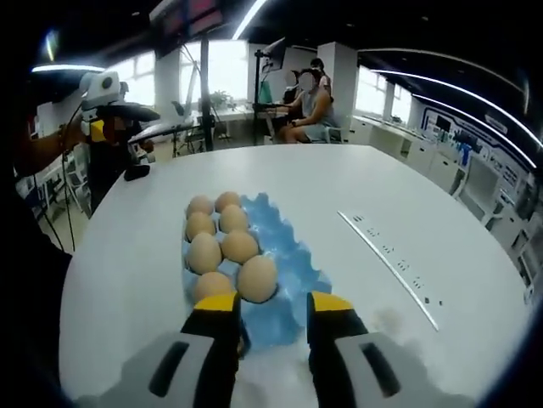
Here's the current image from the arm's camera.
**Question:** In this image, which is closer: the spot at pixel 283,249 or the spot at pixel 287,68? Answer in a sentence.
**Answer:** The closer one is the spot at pixel 283,249.

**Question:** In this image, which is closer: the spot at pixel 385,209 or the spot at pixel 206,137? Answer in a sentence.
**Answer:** The closer one is the spot at pixel 385,209.

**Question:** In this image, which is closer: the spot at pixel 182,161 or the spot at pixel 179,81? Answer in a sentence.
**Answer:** The closer one is the spot at pixel 182,161.

